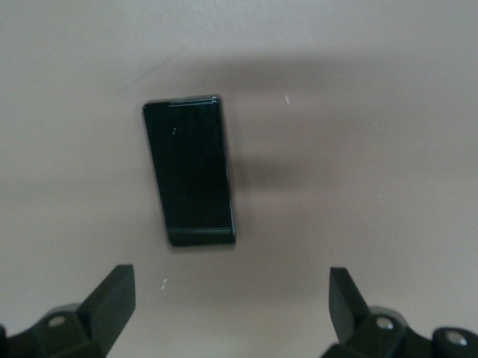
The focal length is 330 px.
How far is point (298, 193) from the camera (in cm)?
33.2
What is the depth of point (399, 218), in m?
0.34
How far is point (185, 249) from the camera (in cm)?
35.2
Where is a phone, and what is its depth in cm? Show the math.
Position in the image: (185, 127)
Opposite edges: (155, 176), (228, 168)
Apparent size = sqrt((228 - 155)^2 + (176 - 168)^2) = 73 px
Actual size: about 7.0 cm
Depth = focal length * actual size / apparent size = 330 * 7.0 / 73 = 31.6 cm
